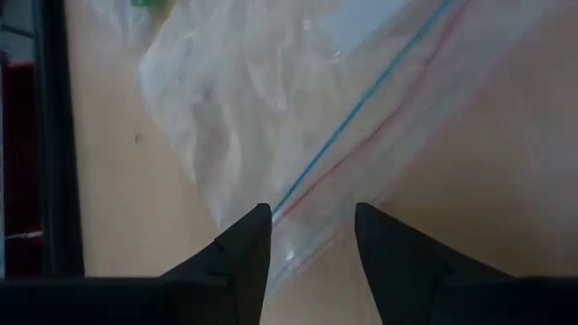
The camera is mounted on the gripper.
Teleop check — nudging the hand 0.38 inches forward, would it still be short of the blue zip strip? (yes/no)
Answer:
yes
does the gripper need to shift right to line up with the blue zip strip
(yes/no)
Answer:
yes
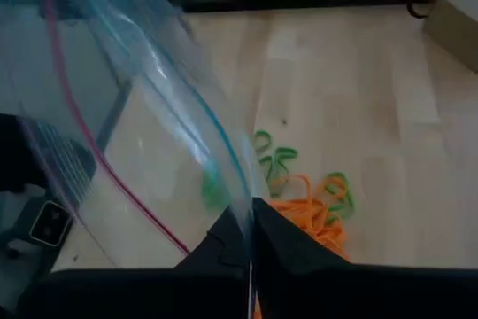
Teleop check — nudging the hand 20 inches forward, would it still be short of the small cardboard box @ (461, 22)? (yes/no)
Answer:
no
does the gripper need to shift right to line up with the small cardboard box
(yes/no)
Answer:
yes
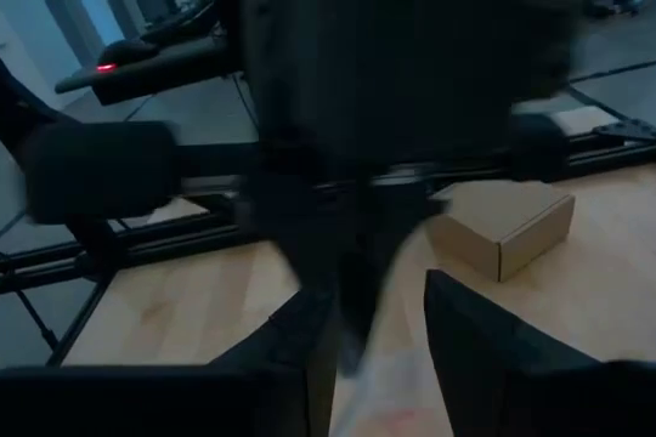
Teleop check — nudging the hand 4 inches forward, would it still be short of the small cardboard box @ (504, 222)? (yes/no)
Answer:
yes
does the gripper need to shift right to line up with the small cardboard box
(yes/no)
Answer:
yes
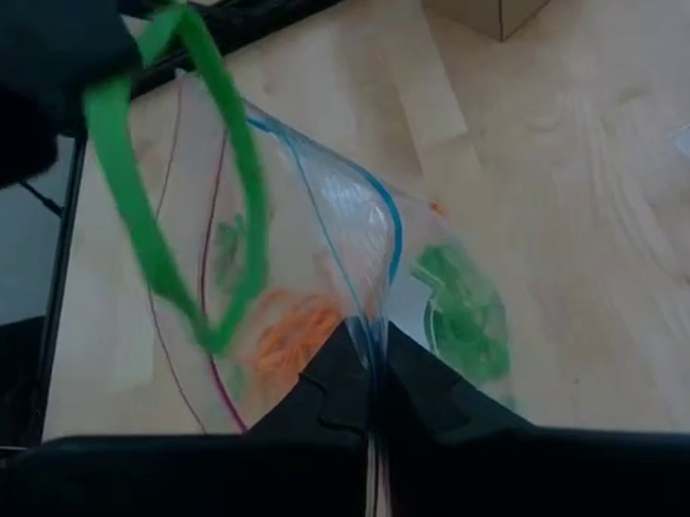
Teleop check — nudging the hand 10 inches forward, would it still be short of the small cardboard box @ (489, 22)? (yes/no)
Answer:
yes
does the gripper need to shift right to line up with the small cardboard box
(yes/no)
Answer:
yes
